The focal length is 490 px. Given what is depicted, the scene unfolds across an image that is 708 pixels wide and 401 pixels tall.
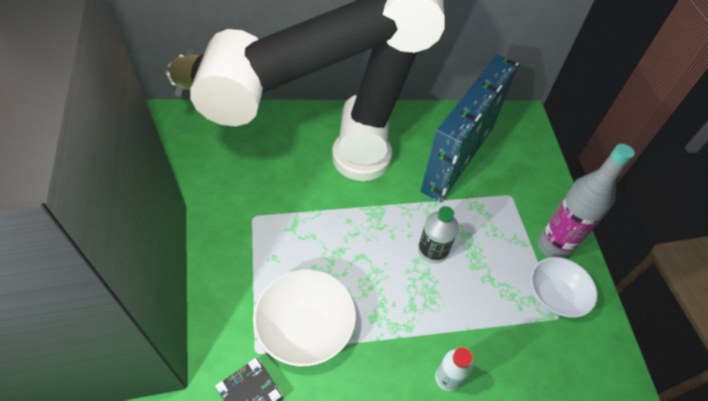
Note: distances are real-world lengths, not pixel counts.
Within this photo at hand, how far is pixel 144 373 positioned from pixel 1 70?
1.524ft

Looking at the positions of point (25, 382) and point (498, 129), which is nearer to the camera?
point (25, 382)

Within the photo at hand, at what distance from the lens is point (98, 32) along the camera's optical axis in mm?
617

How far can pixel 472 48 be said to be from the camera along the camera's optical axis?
1176 mm

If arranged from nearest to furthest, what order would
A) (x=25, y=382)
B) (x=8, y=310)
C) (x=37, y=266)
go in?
(x=37, y=266) < (x=8, y=310) < (x=25, y=382)

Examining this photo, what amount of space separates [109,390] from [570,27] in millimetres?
1186

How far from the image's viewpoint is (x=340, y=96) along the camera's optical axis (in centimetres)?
127.7

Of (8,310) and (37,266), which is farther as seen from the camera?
(8,310)

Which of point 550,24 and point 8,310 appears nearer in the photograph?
point 8,310

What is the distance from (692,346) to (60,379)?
215.7 centimetres

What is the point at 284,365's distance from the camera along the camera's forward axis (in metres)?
0.878

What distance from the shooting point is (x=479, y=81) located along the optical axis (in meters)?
1.053

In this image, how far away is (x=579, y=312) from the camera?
0.940m

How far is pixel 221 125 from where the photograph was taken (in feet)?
3.976

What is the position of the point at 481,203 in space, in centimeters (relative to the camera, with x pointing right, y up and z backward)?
(28.7, -0.7, -111.2)

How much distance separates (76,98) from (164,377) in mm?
468

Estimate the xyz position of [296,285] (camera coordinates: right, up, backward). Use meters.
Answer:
(-0.109, -0.161, -0.941)

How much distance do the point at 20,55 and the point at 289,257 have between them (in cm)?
59.7

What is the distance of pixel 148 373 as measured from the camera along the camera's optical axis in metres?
0.751

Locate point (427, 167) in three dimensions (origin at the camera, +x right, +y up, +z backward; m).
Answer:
(0.157, 0.070, -1.050)

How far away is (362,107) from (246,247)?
0.372 meters

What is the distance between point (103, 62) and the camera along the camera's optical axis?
62.1 cm

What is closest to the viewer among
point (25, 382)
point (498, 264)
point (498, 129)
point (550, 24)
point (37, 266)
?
point (37, 266)
